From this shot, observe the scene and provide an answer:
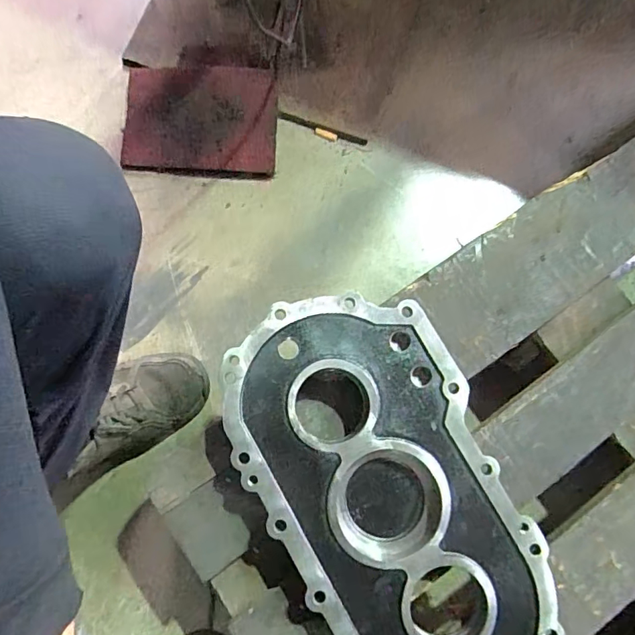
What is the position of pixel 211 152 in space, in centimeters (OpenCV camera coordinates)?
(-15.6, -24.3, 73.9)

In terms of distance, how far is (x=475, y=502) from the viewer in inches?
18.96

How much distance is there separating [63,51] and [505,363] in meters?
0.860

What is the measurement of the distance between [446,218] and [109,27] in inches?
24.14

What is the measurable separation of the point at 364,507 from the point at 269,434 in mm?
119

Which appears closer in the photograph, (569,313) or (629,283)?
(569,313)

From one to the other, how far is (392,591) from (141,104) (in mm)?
721

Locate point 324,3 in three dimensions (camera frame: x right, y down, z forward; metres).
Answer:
(0.011, -0.478, 0.765)

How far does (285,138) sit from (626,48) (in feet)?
1.795

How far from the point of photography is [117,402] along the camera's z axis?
60.1cm

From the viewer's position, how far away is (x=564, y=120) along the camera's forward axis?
0.750m

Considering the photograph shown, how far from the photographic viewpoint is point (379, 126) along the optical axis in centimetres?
77.6

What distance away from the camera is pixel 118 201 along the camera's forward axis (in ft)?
0.870

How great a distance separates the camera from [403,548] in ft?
1.590

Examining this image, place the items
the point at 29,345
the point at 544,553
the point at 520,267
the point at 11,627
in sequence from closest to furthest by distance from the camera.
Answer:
the point at 11,627 → the point at 29,345 → the point at 544,553 → the point at 520,267

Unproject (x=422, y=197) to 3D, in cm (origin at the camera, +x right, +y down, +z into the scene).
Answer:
(15.6, -17.7, 74.2)

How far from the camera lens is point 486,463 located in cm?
48.5

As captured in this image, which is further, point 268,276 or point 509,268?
point 268,276

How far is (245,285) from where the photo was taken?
70.8 centimetres

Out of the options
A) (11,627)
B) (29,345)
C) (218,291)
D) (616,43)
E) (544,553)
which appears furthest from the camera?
(616,43)

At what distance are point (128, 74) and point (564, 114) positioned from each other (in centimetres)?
65.8

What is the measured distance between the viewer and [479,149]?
764 mm

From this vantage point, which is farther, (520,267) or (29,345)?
(520,267)
